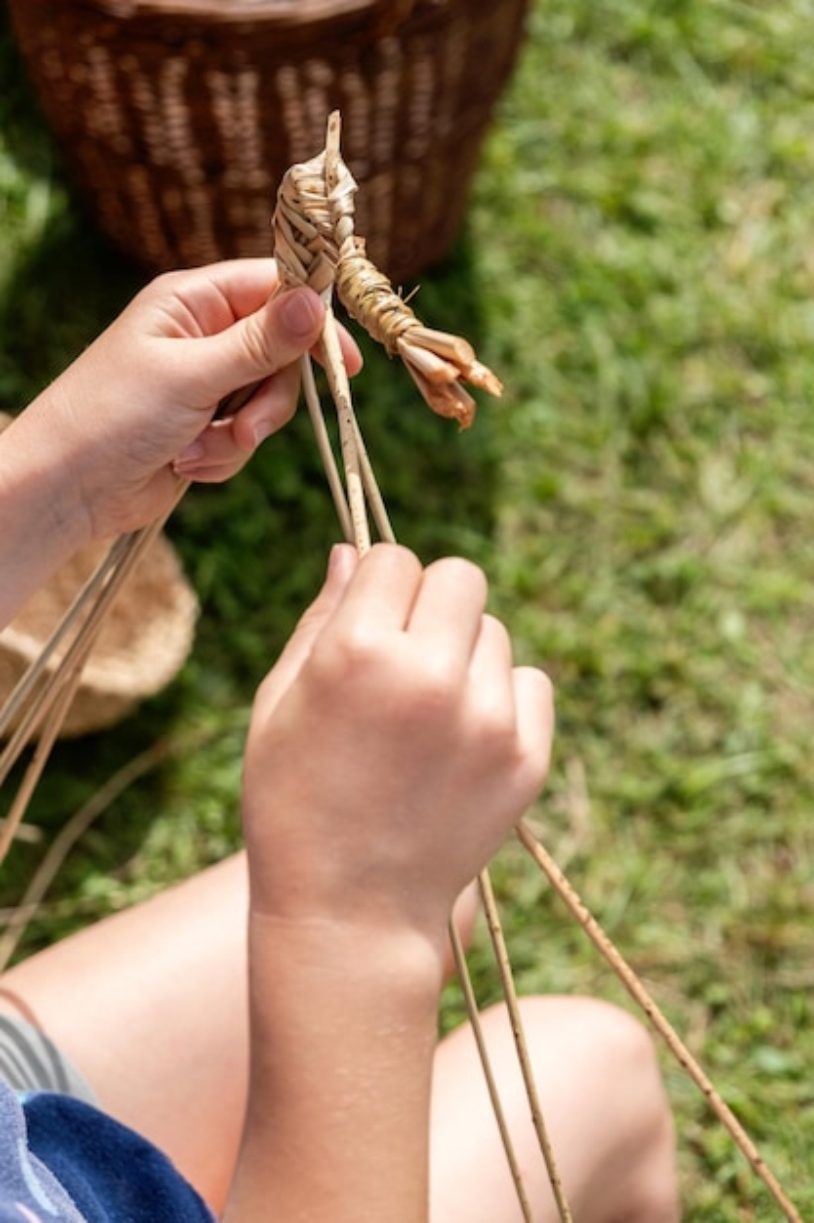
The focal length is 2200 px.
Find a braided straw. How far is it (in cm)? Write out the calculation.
Location: (364, 286)
Endpoints: (285, 176), (473, 419)
Size in the image = sqrt((473 - 285)^2 + (419 - 176)^2) = 307 px
True size ≈ 7.0 cm
Depth = focal length * true size / size in the image = 2200 * 7.0 / 307 = 50.2 cm
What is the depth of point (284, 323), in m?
0.53
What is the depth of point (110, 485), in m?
0.58
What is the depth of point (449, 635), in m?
0.49
